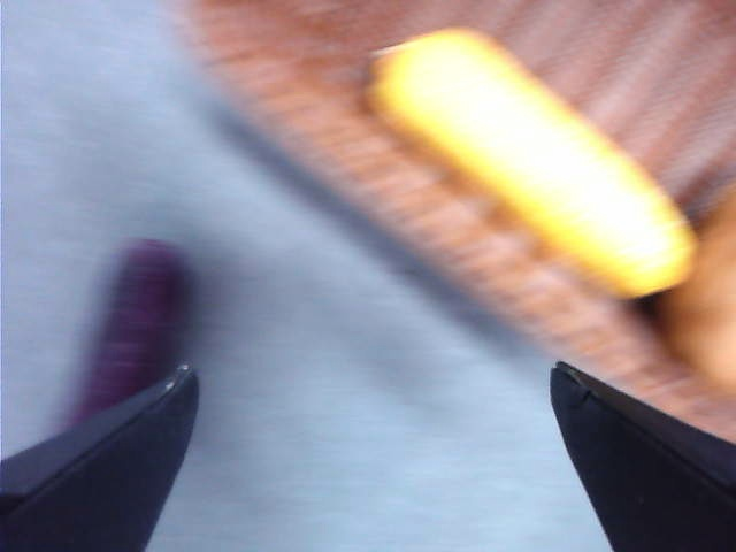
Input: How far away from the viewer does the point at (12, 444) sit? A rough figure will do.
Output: about 28 centimeters
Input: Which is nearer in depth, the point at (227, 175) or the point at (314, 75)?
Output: the point at (314, 75)
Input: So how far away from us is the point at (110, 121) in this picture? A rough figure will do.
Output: about 37 centimeters
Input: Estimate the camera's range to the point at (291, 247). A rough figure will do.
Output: about 34 centimeters
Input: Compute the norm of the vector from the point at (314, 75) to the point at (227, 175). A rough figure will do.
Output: about 16 centimeters
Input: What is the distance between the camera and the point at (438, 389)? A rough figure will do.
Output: about 31 centimeters
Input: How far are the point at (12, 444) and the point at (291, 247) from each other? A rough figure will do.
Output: about 19 centimeters
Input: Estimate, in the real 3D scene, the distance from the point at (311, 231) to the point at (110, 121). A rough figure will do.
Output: about 17 centimeters
